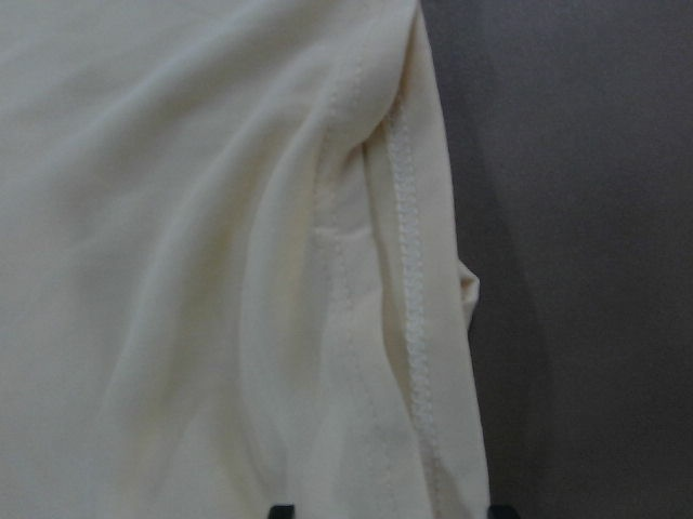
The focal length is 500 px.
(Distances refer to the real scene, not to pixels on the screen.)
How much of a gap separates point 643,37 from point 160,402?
191 millimetres

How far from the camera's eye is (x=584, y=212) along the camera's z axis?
0.152 metres

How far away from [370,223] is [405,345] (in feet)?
0.133

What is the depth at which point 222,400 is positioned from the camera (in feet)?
0.544

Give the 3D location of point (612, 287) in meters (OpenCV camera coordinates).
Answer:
(0.079, 0.009, 0.149)

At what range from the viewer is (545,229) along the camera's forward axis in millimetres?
154

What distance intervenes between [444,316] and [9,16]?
198 mm

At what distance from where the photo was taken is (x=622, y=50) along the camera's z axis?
151mm

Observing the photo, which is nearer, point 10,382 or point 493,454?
point 493,454

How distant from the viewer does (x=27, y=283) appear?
18.2 centimetres

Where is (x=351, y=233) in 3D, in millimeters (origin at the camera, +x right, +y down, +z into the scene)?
(1, -8, 162)

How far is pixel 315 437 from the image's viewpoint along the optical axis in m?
0.157

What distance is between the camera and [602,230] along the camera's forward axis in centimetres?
15.0

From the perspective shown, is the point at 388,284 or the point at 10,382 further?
the point at 10,382

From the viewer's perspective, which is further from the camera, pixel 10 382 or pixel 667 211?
pixel 10 382

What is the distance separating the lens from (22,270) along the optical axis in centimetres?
18.3

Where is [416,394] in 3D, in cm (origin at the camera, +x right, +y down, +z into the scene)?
(2.1, 4.2, 15.3)

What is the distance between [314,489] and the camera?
156mm

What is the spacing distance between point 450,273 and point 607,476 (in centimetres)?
7.5
